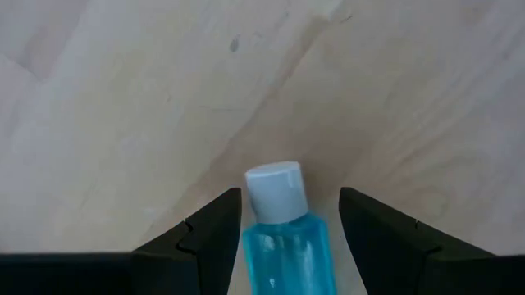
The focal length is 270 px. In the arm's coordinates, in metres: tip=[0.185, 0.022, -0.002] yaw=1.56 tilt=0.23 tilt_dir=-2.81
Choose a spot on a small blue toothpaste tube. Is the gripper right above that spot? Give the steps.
Small blue toothpaste tube: at (285, 245)
Where the gripper would land: (289, 196)
Gap right in the image ≈ -0.001 m
Gap up in the image ≈ -0.019 m
Image right, in the arm's axes = (cos(yaw), sin(yaw)) = (cos(1.56), sin(1.56)) = (0.011, 1.000)
Image up, in the arm's axes = (-sin(yaw), cos(yaw)) = (-1.000, 0.011)
Move = gap right * image right + gap up * image up = -0.001 * (0.011, 1.000) + (-0.019) * (-1.000, 0.011) = (0.019, -0.001) m
Goal = tip + move = (0.185, 0.022) + (0.019, -0.001) = (0.204, 0.021) m
Distance to move = sqrt(0.019^2 + (-0.001)^2) = 0.019 m
Lined up (within 0.02 m)? 0.019 < 0.02, so yes
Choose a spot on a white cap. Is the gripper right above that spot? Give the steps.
White cap: at (275, 190)
Where the gripper would land: (289, 196)
Gap right in the image ≈ -0.005 m
Gap up in the image ≈ 0.004 m
Image right, in the arm's axes = (cos(yaw), sin(yaw)) = (cos(1.56), sin(1.56)) = (0.011, 1.000)
Image up, in the arm's axes = (-sin(yaw), cos(yaw)) = (-1.000, 0.011)
Move = gap right * image right + gap up * image up = -0.005 * (0.011, 1.000) + 0.004 * (-1.000, 0.011) = (-0.004, -0.005) m
Goal = tip + move = (0.185, 0.022) + (-0.004, -0.005) = (0.181, 0.017) m
Distance to move = sqrt((-0.004)^2 + (-0.005)^2) = 0.006 m
Lined up (within 0.02 m)? 0.006 < 0.02, so yes
